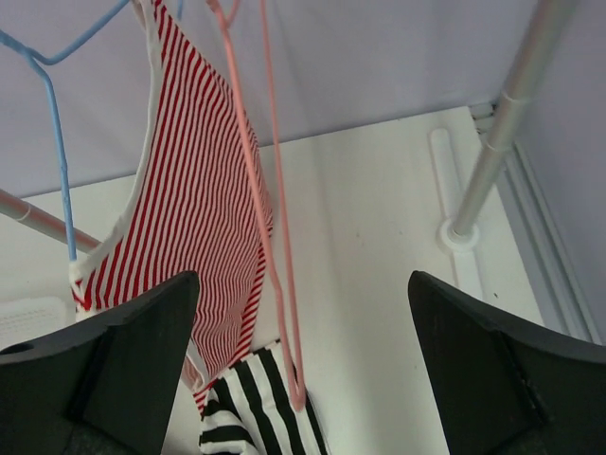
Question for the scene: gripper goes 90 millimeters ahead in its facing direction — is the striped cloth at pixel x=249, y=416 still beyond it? No.
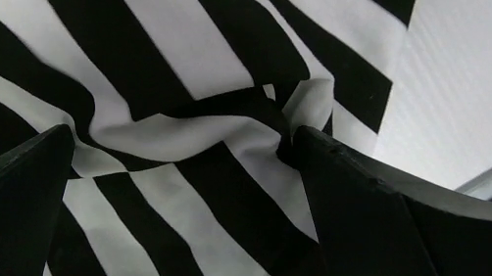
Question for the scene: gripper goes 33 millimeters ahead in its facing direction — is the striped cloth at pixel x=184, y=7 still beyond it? No.
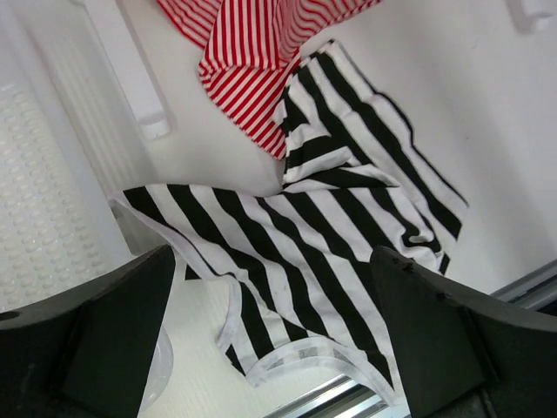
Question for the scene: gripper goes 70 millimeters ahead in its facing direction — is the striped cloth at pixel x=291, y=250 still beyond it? Yes.
